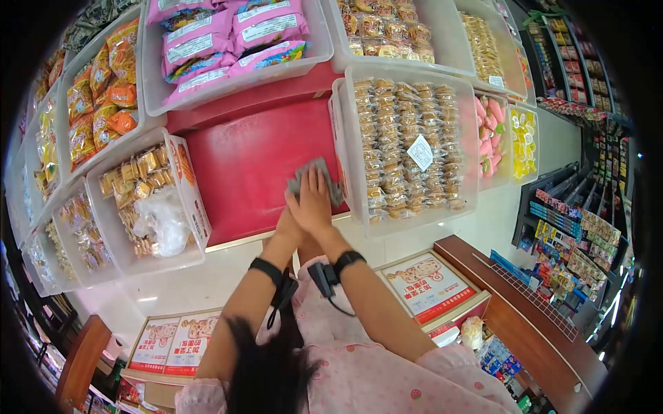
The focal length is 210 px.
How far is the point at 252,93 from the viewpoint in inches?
13.34

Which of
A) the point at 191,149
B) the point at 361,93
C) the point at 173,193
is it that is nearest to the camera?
the point at 361,93

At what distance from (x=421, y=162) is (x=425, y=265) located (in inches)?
49.10

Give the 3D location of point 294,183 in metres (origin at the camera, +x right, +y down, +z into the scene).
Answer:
(-0.068, -0.086, 0.482)

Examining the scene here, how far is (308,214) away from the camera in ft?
1.436

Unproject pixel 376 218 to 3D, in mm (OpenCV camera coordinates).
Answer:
(101, -3, 396)

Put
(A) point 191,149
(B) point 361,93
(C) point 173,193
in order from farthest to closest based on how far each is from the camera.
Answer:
(A) point 191,149 > (C) point 173,193 > (B) point 361,93

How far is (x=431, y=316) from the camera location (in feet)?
3.197

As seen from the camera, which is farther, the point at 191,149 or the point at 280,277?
the point at 191,149

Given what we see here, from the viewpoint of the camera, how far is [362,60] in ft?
0.861

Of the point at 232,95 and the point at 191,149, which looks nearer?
the point at 232,95

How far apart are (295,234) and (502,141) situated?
0.684m

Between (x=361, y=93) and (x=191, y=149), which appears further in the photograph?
(x=191, y=149)

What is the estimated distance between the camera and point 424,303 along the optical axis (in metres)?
1.094

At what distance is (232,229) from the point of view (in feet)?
1.683

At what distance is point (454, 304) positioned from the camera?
100.7 cm

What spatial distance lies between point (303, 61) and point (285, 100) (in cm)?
22.8

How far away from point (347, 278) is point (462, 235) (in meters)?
1.633

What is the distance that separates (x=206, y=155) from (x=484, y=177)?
79.4 centimetres

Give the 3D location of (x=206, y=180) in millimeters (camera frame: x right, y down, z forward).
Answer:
(-293, -99, 470)

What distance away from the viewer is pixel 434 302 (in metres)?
1.084

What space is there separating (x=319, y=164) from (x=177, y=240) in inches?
14.70

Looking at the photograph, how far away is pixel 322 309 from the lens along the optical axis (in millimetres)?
413
